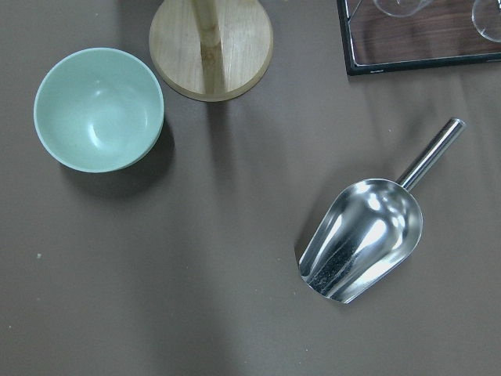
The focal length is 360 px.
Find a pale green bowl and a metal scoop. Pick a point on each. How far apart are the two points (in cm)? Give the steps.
Pale green bowl: at (98, 111), depth ≈ 42.1 cm
Metal scoop: at (368, 233), depth ≈ 39.9 cm
Gap in the image plane ≈ 33.7 cm
Depth gap = 42.1 - 39.9 = 2.2 cm
Distance = √(gap in the image plane² + depth gap²) = √(33.7² + 2.2²) = 33.8 cm
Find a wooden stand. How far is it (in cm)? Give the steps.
Location: (211, 46)
Edges: (150, 50), (272, 50)
Size in the image = 272 - 150 = 122 px
Real size ≈ 14.5 cm
Distance = focal length · real size / size in the image = 360 · 14.5 / 122 = 42.8 cm
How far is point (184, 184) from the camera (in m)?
0.426
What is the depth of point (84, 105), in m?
0.415
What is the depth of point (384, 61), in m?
0.440
